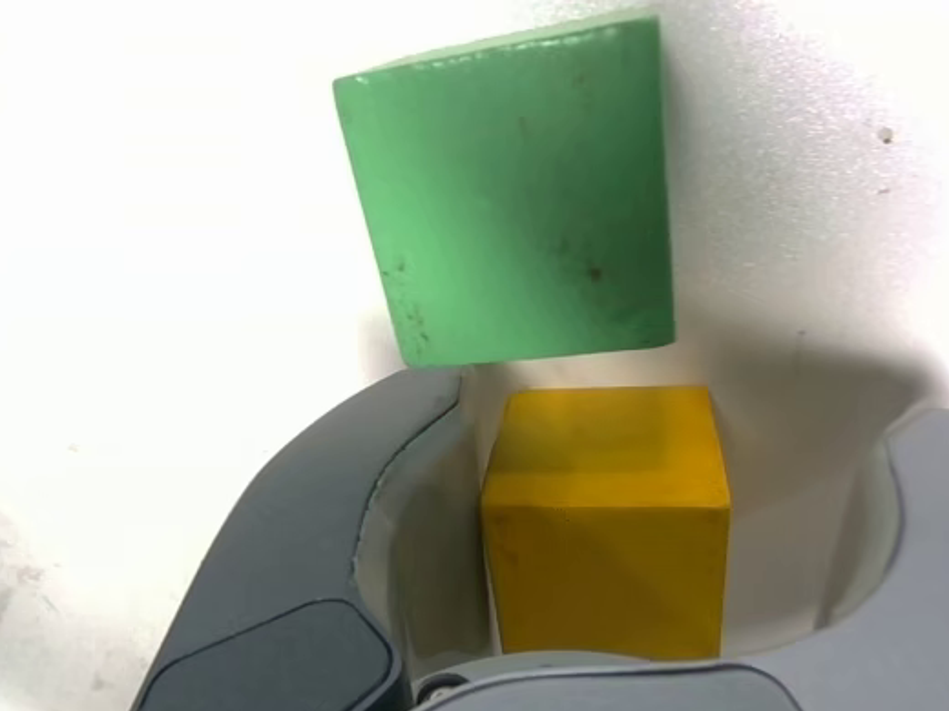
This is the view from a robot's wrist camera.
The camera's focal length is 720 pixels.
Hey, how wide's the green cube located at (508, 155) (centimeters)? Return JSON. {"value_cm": 3.8}
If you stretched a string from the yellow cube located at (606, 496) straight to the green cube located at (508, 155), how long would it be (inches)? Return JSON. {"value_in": 2.1}
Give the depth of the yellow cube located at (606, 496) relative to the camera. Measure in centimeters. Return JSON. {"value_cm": 11.4}
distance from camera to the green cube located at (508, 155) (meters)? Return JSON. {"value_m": 0.088}
